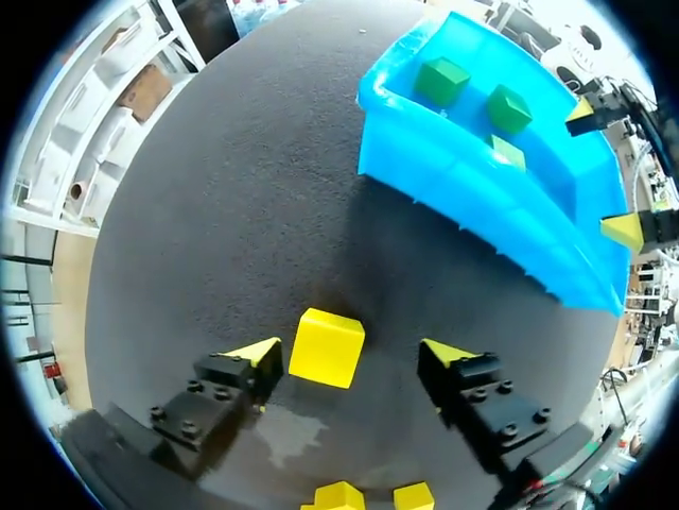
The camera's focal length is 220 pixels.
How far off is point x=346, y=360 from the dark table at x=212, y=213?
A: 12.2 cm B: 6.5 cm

A: 12.2 cm

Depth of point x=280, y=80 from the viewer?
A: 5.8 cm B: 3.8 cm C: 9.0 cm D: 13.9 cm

D: 13.9 cm

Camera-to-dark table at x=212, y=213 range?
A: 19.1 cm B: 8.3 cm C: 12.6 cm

C: 12.6 cm

